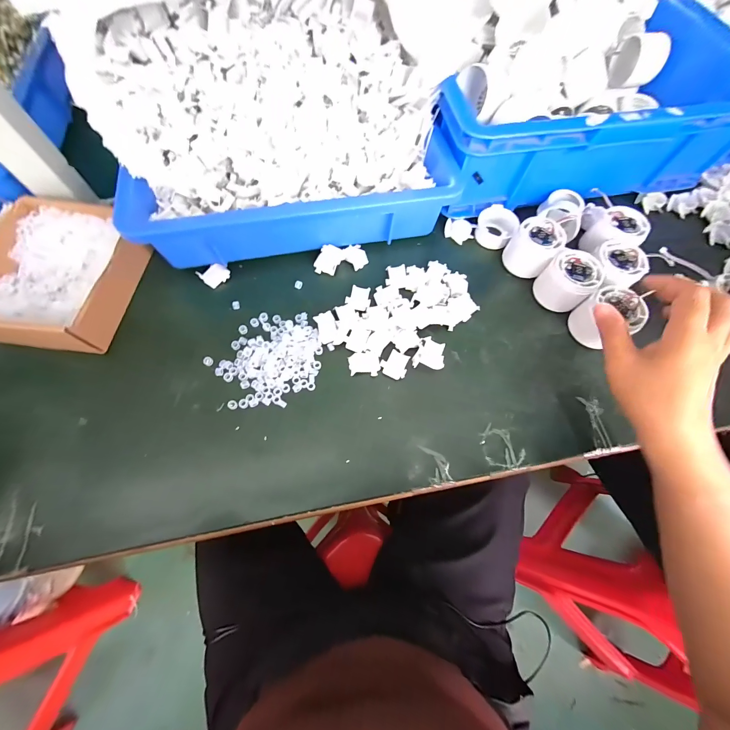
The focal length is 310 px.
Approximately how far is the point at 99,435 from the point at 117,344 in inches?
4.16

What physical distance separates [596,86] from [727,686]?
2.236 ft

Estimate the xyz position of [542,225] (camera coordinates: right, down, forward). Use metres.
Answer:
(0.218, -0.170, 0.381)

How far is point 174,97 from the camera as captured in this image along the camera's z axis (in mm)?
334

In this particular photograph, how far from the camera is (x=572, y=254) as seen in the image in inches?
14.38

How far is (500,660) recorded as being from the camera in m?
0.38

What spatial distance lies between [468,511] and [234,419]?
1.147ft

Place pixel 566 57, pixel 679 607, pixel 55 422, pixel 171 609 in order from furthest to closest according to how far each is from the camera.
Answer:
pixel 171 609 > pixel 566 57 > pixel 55 422 > pixel 679 607

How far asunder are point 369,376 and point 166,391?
222 millimetres

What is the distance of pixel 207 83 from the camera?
343mm

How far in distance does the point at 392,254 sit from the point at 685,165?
1.436 feet

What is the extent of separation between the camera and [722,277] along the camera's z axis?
357 mm

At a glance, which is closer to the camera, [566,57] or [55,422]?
[55,422]

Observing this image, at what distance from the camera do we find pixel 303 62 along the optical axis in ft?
1.22

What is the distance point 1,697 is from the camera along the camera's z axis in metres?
0.73

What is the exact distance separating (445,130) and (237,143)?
0.24 meters

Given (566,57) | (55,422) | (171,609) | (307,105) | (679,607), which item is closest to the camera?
(679,607)

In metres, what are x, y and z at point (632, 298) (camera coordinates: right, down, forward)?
(0.293, -0.073, 0.342)

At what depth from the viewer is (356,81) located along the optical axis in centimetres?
37.9

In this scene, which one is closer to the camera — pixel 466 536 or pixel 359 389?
pixel 359 389

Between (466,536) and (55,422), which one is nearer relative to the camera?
(55,422)

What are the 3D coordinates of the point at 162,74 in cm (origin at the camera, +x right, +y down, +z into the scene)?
(-21.1, -30.3, 32.4)

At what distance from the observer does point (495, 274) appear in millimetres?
409
